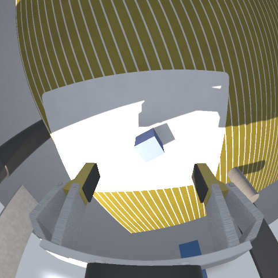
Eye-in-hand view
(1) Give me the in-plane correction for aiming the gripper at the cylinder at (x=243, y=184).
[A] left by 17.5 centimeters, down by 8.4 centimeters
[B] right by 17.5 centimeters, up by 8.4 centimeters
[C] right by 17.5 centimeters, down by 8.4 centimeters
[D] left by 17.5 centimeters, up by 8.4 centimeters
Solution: [C] right by 17.5 centimeters, down by 8.4 centimeters
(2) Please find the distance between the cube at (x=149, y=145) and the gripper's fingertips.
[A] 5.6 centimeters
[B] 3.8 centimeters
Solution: [A] 5.6 centimeters
